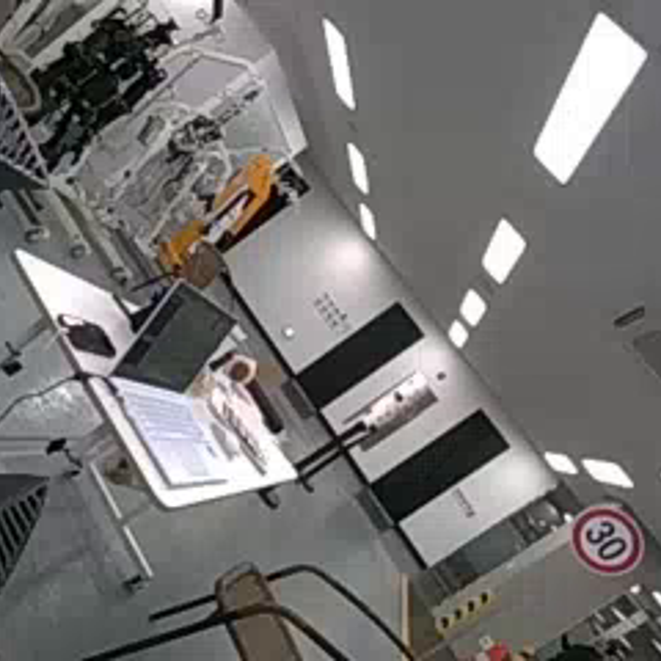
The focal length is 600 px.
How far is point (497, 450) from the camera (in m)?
8.861
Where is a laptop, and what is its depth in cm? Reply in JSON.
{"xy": [188, 323], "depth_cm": 126.2}
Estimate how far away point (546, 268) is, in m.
4.600
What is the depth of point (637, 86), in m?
2.561
